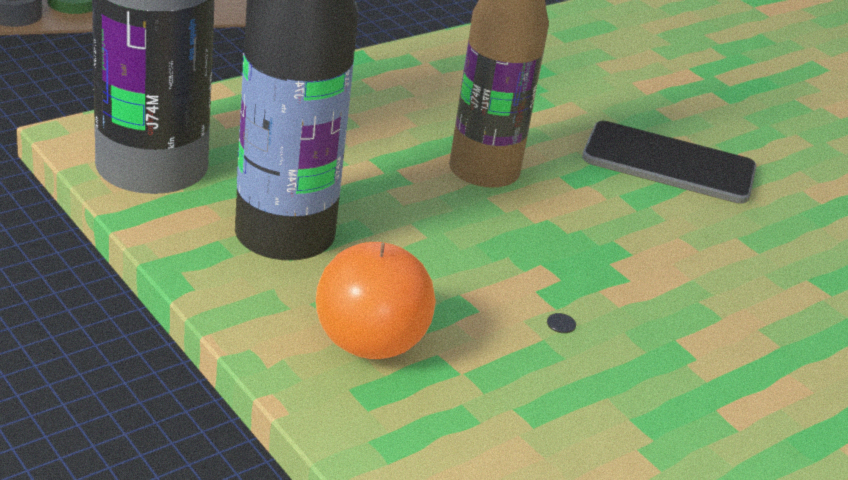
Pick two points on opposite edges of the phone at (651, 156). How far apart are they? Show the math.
True size ≈ 14.3 cm
Endpoints: (588, 139), (752, 183)
Size in the image = √((752 − 588)² + (183 − 139)²) = 170 px
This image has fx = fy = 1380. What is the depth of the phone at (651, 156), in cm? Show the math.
Depth = focal length × true size / size in the image = 1380 × 14.3 / 170 = 116.1 cm
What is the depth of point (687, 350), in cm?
98.3
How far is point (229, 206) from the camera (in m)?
1.059
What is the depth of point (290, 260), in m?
1.012
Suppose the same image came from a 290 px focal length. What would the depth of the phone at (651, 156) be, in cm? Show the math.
Depth = focal length × true size / size in the image = 290 × 14.3 / 170 = 24.4 cm
